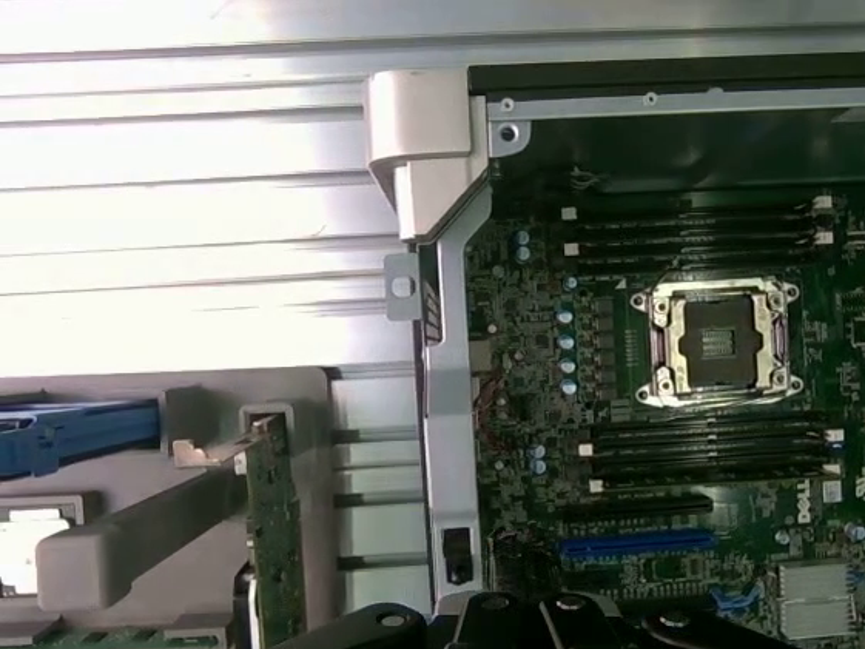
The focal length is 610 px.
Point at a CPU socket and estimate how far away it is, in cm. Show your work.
Position in the image: (717, 329)
Edges: (652, 346), (787, 339)
Apparent span = sqrt((787 - 652)^2 + (346 - 339)^2) = 135 px
Physical span: about 8.2 cm
Depth = focal length * physical span / apparent span = 610 * 8.2 / 135 = 37.1 cm
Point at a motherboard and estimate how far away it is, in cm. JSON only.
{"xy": [706, 367], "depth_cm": 36.0}
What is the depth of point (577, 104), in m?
0.210
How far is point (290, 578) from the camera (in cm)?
33.7
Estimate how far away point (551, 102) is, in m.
0.209
